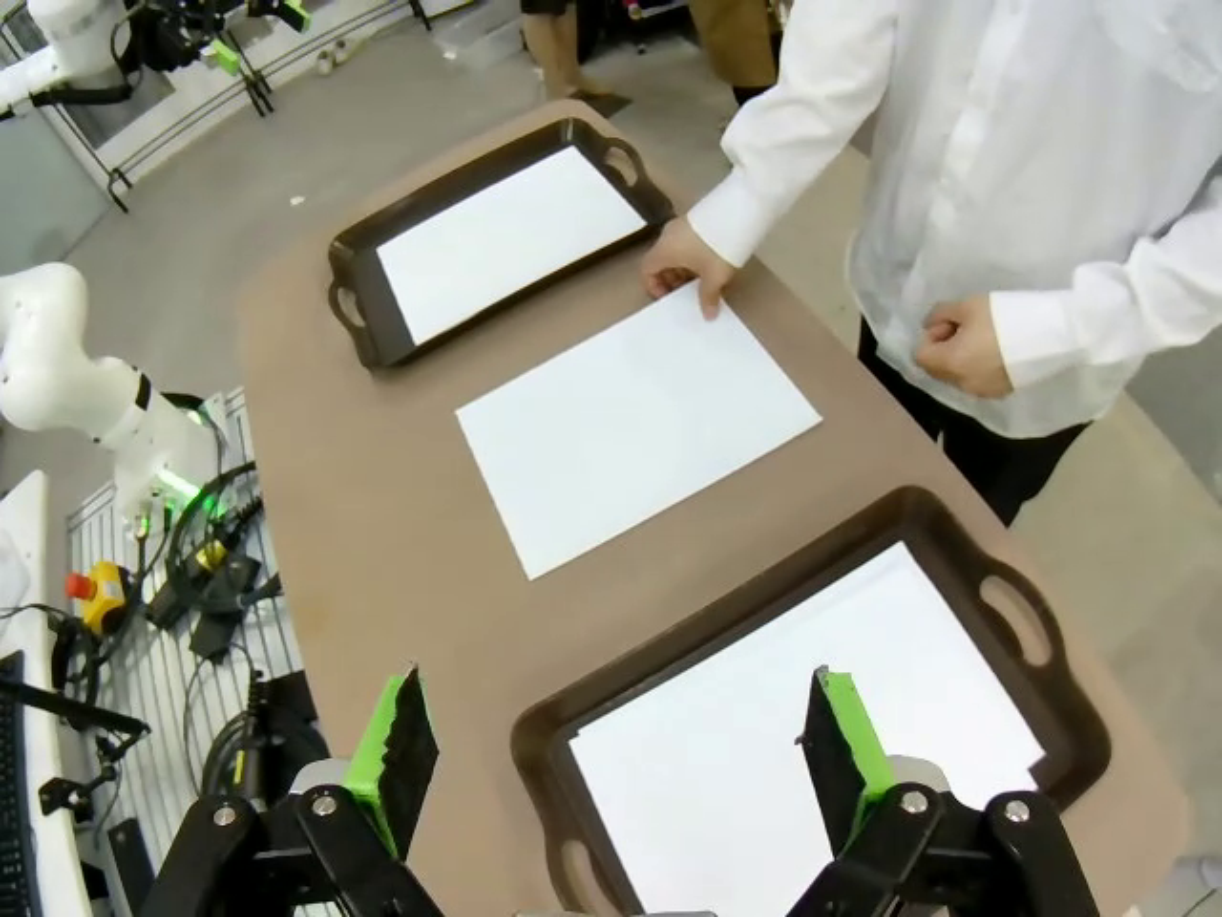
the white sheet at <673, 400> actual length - 291 mm
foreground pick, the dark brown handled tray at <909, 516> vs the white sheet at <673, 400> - The dark brown handled tray
